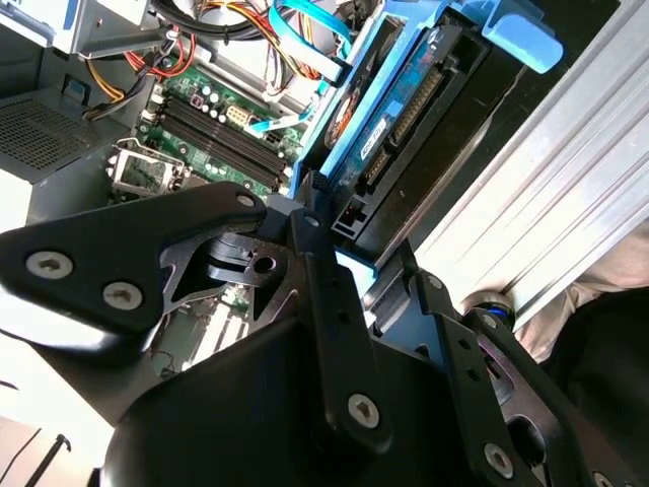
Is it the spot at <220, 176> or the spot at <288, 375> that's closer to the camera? The spot at <288, 375>
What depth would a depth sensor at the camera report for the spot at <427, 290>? 11.9 centimetres
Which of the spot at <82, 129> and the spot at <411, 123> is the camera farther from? The spot at <82, 129>
